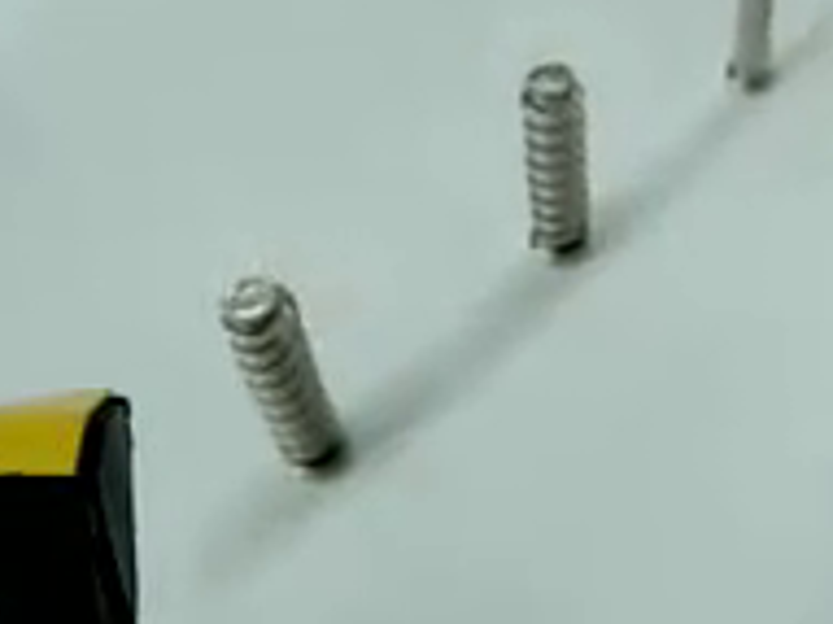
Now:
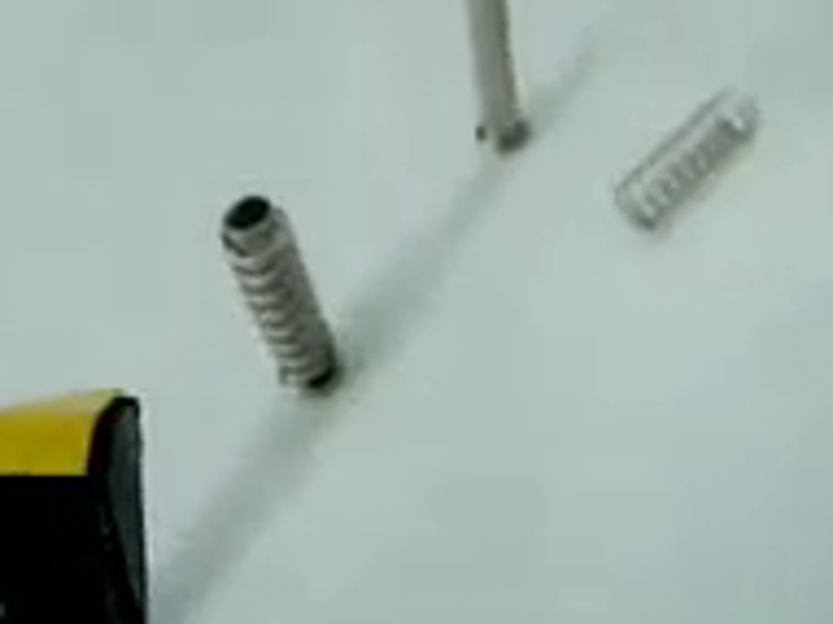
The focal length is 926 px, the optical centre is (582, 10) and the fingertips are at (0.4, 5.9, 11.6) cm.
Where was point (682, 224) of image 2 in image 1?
out of view
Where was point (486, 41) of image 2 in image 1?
out of view
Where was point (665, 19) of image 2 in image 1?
out of view
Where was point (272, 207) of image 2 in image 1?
[573, 77]
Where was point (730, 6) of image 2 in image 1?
out of view
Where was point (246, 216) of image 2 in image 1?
[549, 76]
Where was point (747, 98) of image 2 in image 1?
out of view
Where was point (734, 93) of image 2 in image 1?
out of view
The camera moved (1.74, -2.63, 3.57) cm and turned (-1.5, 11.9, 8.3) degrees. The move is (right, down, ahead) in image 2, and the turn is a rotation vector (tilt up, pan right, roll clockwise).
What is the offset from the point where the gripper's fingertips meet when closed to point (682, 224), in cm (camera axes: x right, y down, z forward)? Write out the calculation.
Match in image 1: out of view, so can't triangulate
Depth by eye ≈ 25.0 cm
Right of the camera ≈ 2.8 cm
Down from the camera ≈ 5.9 cm
Offset = (right, down, depth) - fingertips = (2.8, 5.9, 25.0) - (0.4, 5.9, 11.6) = (2.4, 0.0, 13.4) cm
Between the fingers? no
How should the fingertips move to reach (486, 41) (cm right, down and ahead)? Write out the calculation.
Match in image 1: out of view, so can't triangulate
Depth by eye ≈ 25.8 cm
Right of the camera = (x - centre x) × depth / focal length = (486 - 582) × 25.8 / 926 = -2.7 cm
Down from the camera = (y - centre y) × depth / focal length = (41 - 10) × 25.8 / 926 = 0.9 cm
Offset = (right, down, depth) - fingertips = (-2.7, 0.9, 25.8) - (0.4, 5.9, 11.6) = (-3.1, -5.0, 14.2) cm
Between the fingers? no
